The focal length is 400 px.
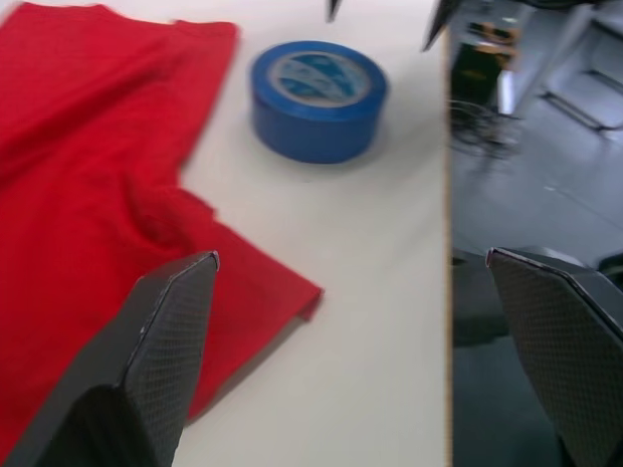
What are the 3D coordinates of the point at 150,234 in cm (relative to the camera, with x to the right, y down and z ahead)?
(-10.2, 0.1, 24.8)

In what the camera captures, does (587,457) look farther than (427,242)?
No

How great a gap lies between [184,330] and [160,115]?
10.97 inches

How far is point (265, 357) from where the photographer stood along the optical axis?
0.210 metres

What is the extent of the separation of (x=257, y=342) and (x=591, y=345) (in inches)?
6.59

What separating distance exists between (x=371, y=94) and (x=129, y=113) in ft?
0.630

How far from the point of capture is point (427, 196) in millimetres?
291

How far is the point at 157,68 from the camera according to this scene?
0.345m

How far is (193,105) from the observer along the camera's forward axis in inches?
12.60

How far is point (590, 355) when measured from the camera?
0.214 feet

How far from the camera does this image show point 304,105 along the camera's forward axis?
0.283 meters

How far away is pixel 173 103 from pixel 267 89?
0.087 m

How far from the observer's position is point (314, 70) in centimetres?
31.4

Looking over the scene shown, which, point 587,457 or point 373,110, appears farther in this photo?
point 373,110

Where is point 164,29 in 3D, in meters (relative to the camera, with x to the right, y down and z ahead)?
(-0.148, -0.205, 0.390)

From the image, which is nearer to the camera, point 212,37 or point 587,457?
point 587,457

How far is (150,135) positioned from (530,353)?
29.1cm

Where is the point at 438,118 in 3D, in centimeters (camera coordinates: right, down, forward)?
(11.2, -10.2, 34.6)

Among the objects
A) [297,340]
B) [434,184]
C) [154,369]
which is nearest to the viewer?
[154,369]

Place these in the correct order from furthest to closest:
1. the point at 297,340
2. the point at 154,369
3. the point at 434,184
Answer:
the point at 434,184
the point at 297,340
the point at 154,369

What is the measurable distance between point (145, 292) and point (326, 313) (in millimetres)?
166

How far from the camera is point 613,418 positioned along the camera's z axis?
61mm

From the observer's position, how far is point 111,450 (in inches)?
2.21
